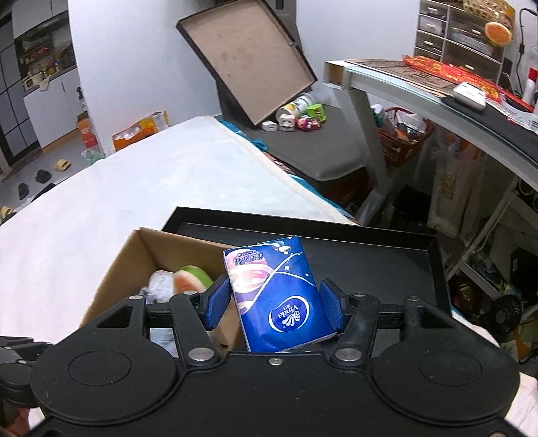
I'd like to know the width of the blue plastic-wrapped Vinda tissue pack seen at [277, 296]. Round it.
Approx. 4 centimetres.
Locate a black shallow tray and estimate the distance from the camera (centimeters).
[387, 255], 34 centimetres
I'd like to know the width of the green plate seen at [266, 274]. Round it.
I don't see a green plate.
